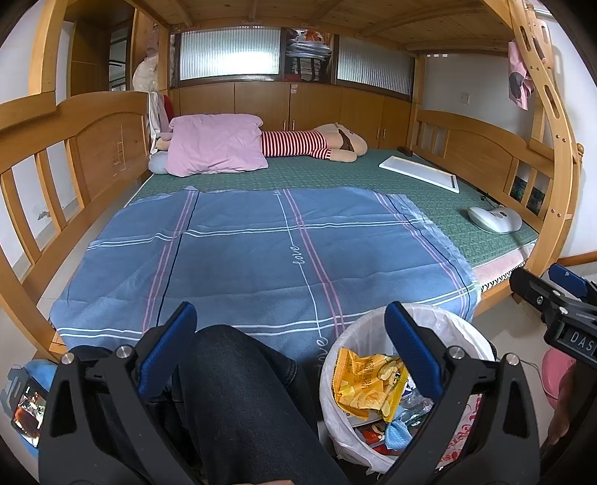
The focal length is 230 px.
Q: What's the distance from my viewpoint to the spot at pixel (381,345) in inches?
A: It's 14.3 inches away.
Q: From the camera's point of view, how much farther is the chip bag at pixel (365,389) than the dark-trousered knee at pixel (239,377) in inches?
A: Just about 2.4 inches.
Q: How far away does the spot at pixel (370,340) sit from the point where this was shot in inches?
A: Somewhere near 13.9 inches.
